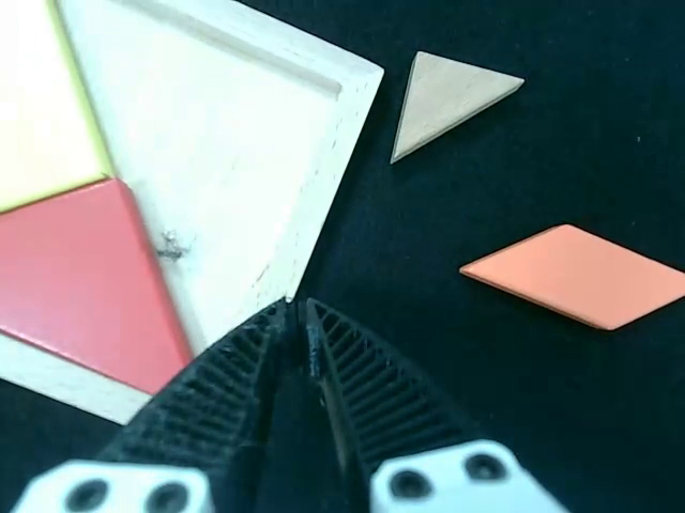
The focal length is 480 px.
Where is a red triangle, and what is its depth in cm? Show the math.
Location: (84, 294)
Edge pixels: (44, 201), (108, 375)
Size in pixels = √((108 − 44)² + (375 − 201)²) = 185 px
Physical size ≈ 5.4 cm
Distance = focal length × physical size ÷ size in pixels = 480 × 5.4 ÷ 185 = 14.0 cm
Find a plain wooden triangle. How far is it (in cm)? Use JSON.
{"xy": [447, 91], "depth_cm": 15.2}
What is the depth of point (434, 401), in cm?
9.4
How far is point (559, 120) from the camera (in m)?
0.161
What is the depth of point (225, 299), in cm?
14.8
